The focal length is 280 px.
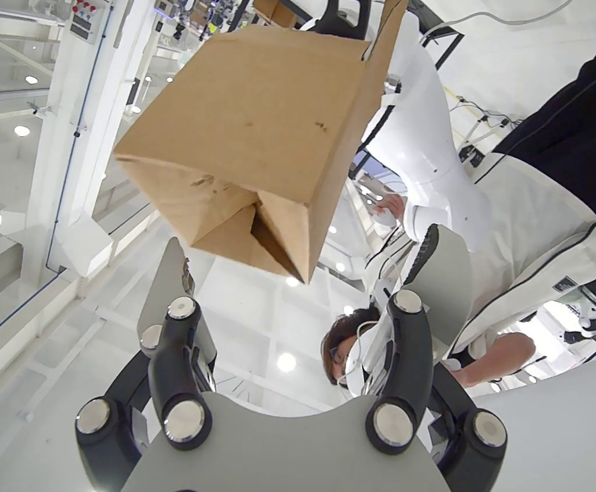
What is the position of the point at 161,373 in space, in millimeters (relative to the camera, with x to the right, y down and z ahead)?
(-35, 32, 71)

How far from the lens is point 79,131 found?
10.510 feet

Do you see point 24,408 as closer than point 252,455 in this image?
No

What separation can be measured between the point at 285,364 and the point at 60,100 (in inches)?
173.10

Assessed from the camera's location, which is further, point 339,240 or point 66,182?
point 339,240

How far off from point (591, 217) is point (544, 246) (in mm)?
102

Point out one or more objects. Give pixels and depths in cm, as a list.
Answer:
- carton (253, 124): 10.0 cm

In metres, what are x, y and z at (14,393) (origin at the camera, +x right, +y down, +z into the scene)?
(-2.978, 1.551, 2.798)

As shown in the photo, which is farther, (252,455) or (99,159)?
(99,159)

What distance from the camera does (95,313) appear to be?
146.22 inches

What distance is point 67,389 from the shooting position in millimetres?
3066

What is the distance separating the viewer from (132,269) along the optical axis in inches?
169.52

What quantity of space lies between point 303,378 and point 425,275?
14.449 ft

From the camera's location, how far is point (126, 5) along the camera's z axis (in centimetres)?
281.1

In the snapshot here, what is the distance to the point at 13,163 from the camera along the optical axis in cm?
350.1

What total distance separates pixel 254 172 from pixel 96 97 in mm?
4201

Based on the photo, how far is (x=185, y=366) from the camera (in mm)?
72

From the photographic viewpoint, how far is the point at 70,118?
314.5 cm
